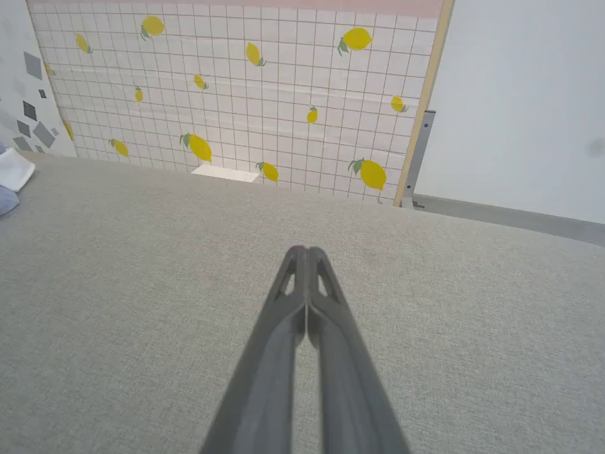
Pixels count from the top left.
point (141, 313) range from camera:
272 mm.
point (128, 359) camera range:
238 mm.
spatial distance point (139, 88) to point (22, 308):
939 mm.
